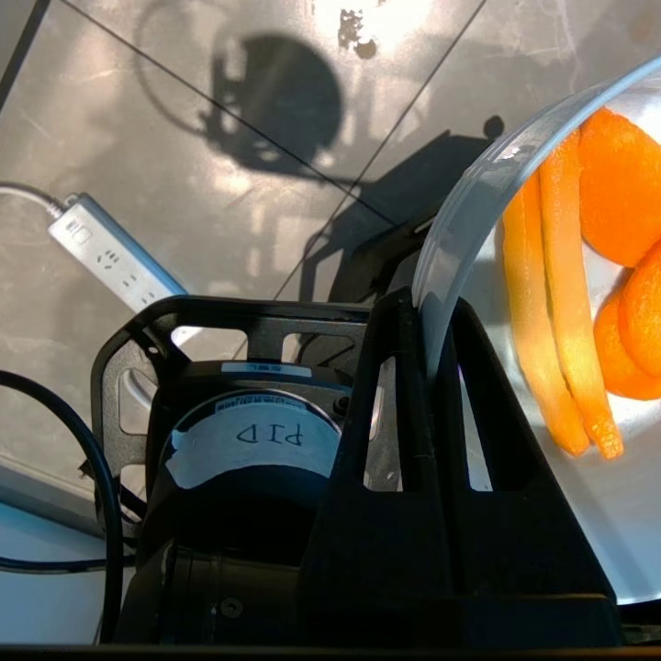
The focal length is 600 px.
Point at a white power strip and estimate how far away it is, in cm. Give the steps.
Position in the image: (117, 258)
Edge pixels: (97, 277), (133, 239)
Apparent span = sqrt((133 - 97)^2 + (277 - 239)^2) = 52 px
True span: about 6.5 cm
Depth = focal length * true span / apparent span = 600 * 6.5 / 52 = 75.0 cm
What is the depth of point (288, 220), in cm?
76.1
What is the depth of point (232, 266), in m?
0.780
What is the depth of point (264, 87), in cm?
68.0
